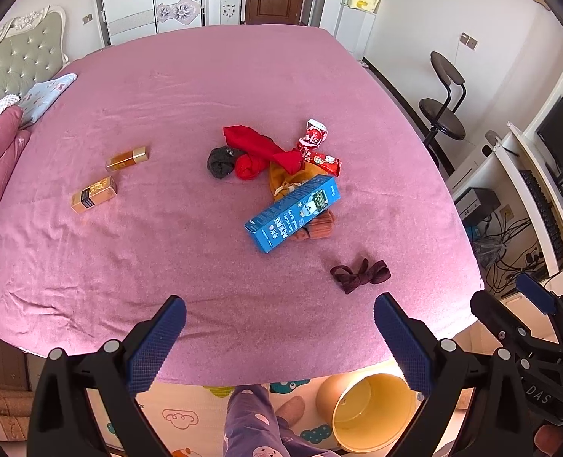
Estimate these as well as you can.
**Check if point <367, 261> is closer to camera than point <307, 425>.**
Yep.

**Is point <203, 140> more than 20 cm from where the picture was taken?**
Yep.

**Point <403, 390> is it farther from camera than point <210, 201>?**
Yep.

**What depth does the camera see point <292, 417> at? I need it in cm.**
65.0

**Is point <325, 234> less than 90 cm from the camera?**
Yep.

